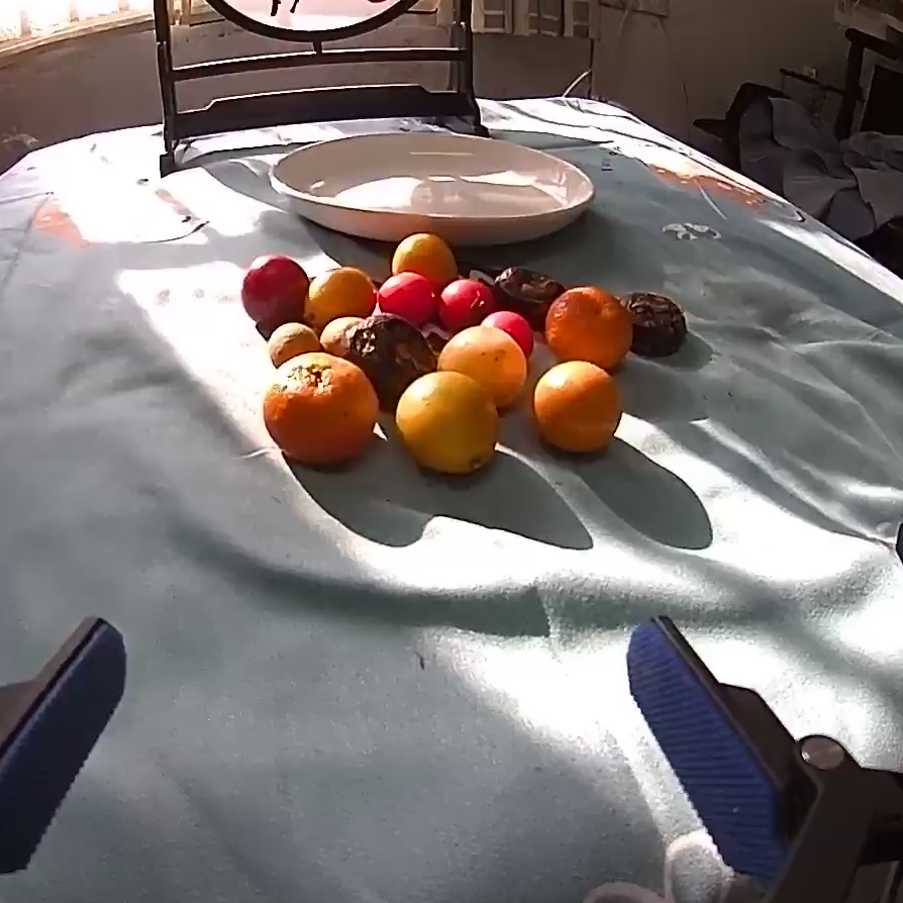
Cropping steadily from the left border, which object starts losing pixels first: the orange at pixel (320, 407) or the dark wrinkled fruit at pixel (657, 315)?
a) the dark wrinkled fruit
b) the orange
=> b) the orange
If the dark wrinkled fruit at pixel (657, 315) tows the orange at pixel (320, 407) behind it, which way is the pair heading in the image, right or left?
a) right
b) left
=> a) right
